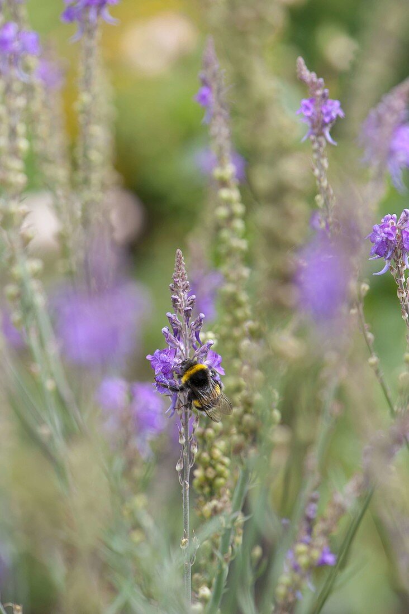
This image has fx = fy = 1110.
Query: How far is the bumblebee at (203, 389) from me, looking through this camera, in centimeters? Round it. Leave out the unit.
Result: 30
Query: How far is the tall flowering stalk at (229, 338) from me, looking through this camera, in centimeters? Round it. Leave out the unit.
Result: 33
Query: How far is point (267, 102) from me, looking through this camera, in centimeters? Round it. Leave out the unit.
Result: 31
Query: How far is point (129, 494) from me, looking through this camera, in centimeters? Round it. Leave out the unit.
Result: 34
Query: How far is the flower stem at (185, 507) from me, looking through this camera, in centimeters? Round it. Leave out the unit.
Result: 27
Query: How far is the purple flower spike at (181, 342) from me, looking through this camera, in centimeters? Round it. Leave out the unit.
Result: 28
